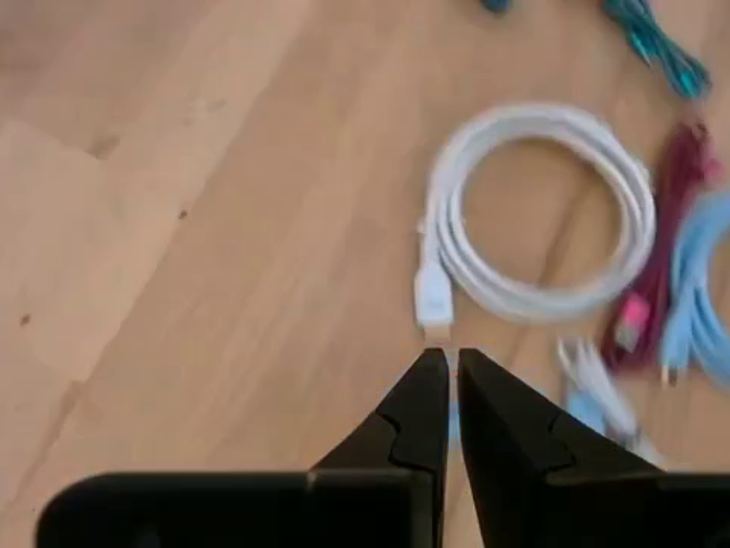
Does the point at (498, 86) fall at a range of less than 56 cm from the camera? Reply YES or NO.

YES

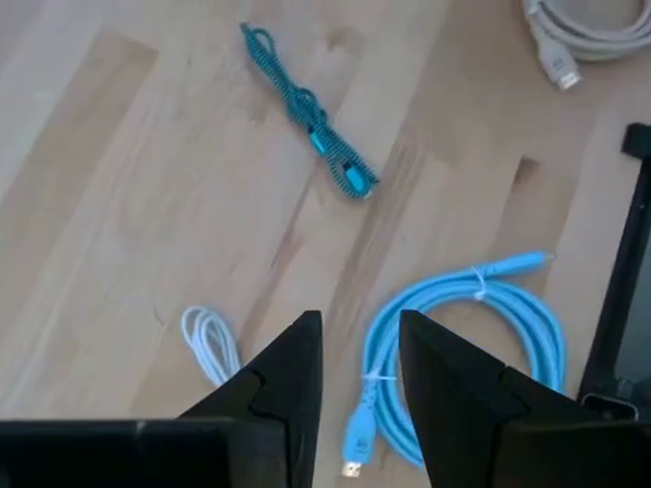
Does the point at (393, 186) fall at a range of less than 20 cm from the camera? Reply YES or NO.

NO

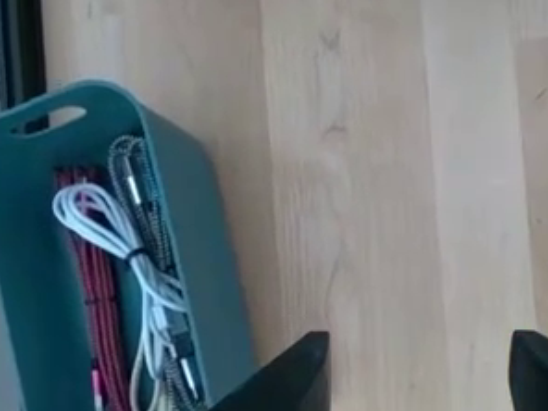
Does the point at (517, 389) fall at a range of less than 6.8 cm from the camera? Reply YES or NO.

NO

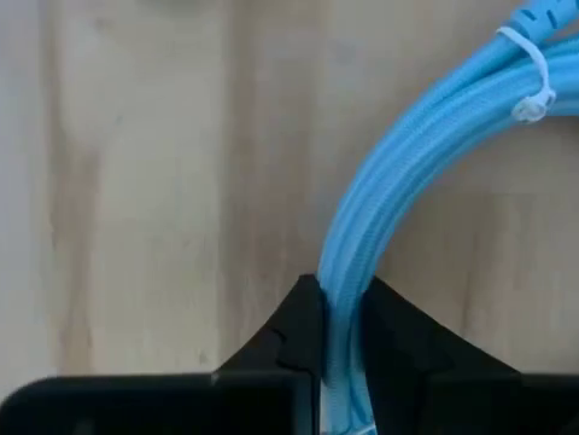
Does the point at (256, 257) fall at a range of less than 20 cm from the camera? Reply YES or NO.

YES

